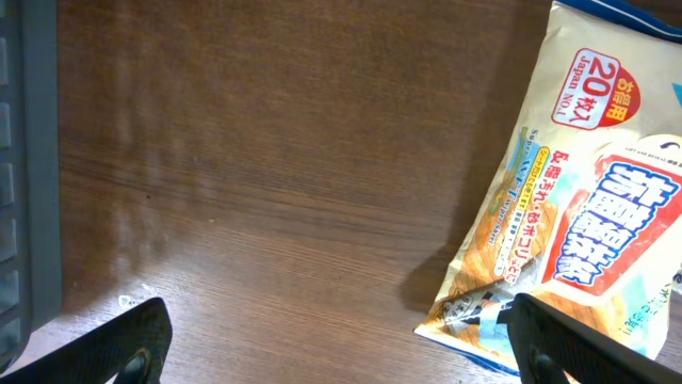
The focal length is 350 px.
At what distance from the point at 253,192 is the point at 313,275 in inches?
2.96

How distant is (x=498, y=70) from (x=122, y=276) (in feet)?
1.03

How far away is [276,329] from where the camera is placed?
269mm

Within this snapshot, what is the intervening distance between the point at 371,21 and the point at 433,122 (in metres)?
0.07

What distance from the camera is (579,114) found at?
6.98 inches

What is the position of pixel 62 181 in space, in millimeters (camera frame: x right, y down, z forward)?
(-216, -9, 264)

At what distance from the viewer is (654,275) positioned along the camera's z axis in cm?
19.0

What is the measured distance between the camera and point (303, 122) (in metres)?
0.23

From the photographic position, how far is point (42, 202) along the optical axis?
250 millimetres

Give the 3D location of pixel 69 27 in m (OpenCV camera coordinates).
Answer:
(-0.190, -0.116, 0.239)

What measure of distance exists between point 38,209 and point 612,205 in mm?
370

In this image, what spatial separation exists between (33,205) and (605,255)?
1.219 ft

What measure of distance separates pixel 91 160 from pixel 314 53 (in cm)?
18.7

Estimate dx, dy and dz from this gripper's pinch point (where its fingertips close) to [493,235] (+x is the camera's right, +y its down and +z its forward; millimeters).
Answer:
(91, -9, 110)

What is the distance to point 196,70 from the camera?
0.23m

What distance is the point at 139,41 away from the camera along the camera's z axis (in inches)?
9.25

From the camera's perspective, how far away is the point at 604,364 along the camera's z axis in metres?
0.06

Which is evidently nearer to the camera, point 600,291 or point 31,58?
point 600,291

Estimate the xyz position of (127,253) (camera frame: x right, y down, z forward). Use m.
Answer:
(-0.169, 0.047, 0.271)

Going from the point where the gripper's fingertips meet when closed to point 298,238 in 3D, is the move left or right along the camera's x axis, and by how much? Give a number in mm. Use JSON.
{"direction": "left", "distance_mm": 30}

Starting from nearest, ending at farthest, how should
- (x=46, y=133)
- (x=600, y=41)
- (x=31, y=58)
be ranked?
(x=600, y=41)
(x=31, y=58)
(x=46, y=133)

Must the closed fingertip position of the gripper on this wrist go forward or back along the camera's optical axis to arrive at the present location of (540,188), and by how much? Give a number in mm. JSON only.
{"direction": "forward", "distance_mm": 95}

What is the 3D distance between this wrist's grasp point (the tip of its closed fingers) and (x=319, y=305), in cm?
17.4

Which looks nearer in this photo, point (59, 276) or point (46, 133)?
point (46, 133)

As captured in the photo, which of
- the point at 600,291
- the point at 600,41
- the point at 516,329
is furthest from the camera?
the point at 600,291

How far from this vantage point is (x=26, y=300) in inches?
9.81

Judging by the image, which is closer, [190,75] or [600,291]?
[600,291]
